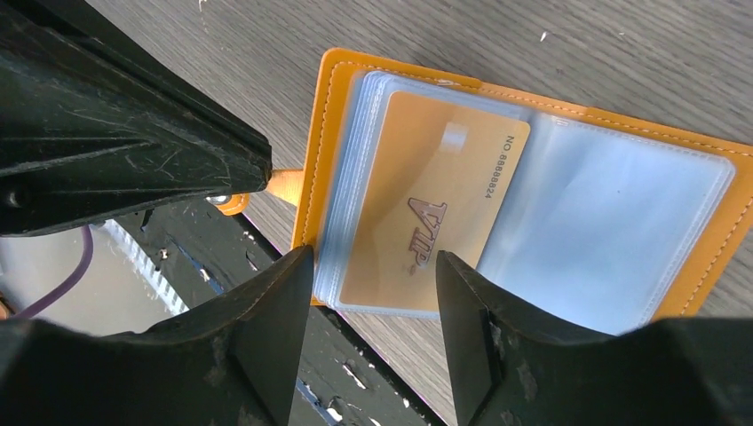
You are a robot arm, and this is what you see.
**Suppose another picture is butted against this photo's right edge. Is the card holder at (594, 237) nearer that shared border than the opposite edge?**
yes

**Left or right: which direction should I push the card holder at (594, 237) to widen its gap from the photo's centre line?**
right

